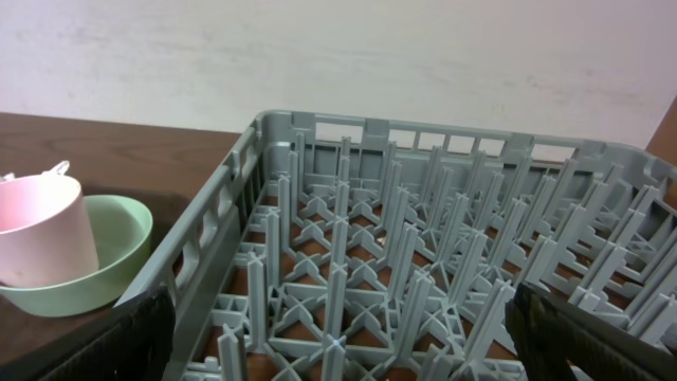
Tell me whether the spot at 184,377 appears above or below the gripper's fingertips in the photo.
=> Below.
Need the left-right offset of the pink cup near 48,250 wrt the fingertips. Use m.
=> 0.203 m left.
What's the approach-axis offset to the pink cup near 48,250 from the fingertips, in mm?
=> 126 mm.
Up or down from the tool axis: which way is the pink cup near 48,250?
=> Down.
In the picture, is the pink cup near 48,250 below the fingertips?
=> No.
